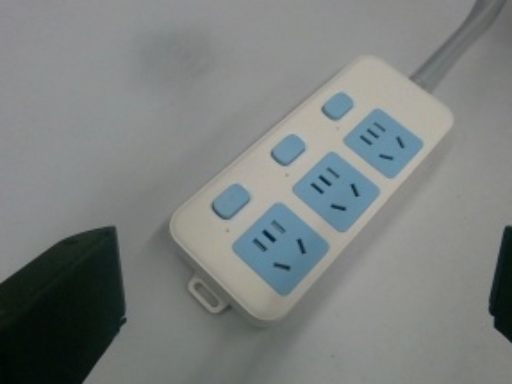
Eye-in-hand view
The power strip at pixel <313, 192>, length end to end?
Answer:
6.8 inches.
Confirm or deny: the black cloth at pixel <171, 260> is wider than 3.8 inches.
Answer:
No black cloth in view.
